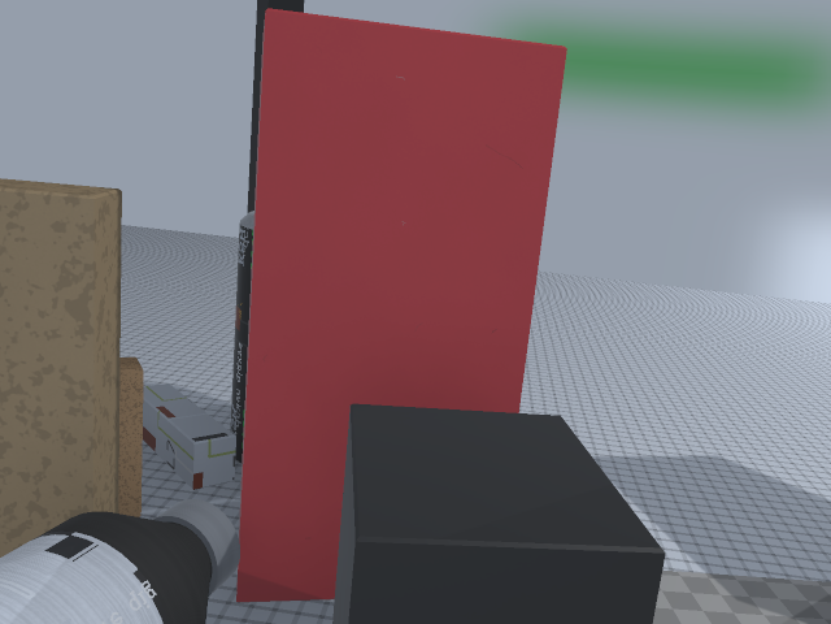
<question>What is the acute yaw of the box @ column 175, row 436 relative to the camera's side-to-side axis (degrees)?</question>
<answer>51 deg</answer>
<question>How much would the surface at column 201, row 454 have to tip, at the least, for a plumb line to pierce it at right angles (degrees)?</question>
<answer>90 deg</answer>
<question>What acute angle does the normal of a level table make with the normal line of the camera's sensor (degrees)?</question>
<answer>77 deg</answer>
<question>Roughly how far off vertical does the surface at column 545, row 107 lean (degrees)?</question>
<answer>0 deg</answer>
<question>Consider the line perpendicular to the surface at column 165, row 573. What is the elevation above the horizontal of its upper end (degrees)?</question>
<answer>43 deg</answer>
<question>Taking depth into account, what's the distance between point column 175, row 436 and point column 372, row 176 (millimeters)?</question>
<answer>181 mm</answer>
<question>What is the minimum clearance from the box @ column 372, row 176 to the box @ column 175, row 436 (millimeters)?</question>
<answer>18 mm</answer>
